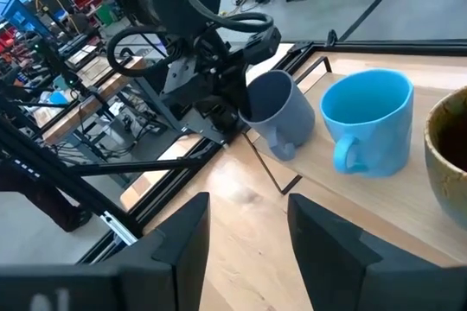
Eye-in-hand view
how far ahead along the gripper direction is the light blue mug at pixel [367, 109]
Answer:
0.236m
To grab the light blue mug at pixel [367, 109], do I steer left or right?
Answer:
Right
